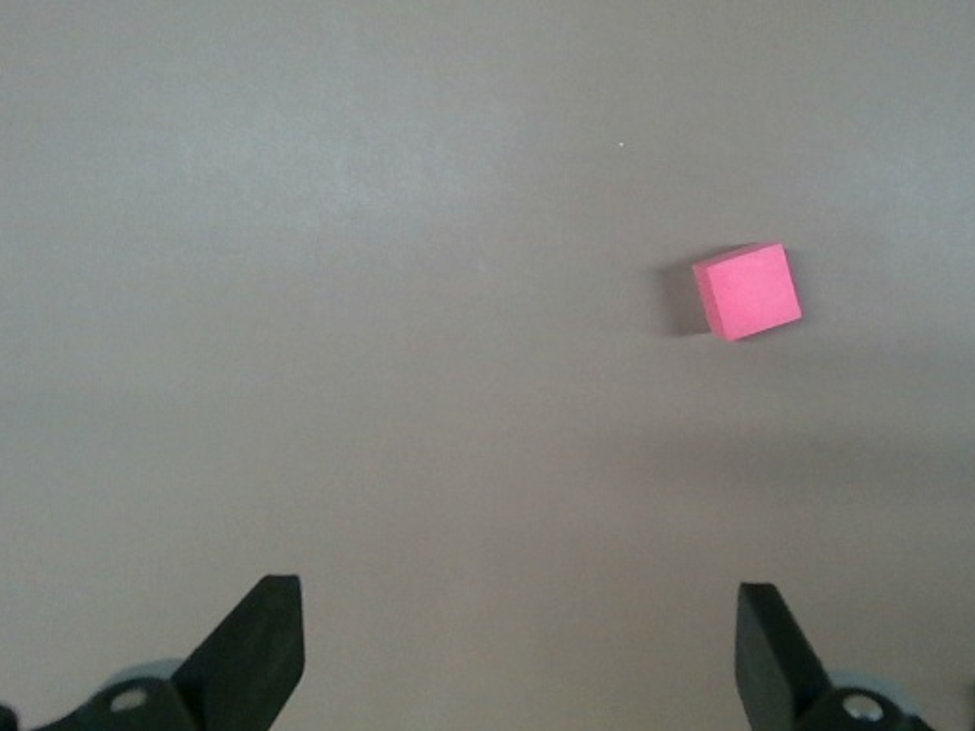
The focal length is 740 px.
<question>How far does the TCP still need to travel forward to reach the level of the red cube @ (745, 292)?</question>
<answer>roughly 398mm</answer>
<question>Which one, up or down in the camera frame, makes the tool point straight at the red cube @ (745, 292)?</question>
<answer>up</answer>
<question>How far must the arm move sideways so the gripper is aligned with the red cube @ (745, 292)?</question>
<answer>right by 143mm</answer>
